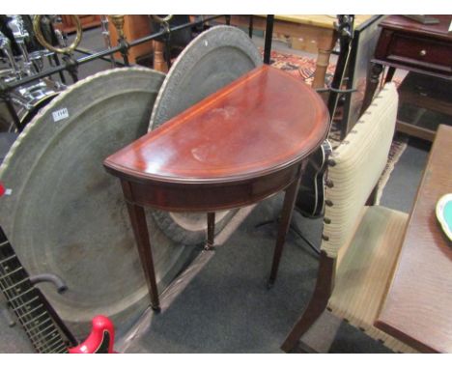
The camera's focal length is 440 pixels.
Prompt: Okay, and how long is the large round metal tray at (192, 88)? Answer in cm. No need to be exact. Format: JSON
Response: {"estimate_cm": 77}

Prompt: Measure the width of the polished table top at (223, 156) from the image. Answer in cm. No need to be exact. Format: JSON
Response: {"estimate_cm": 61}

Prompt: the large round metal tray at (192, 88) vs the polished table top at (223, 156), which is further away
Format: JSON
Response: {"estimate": "large round metal tray"}

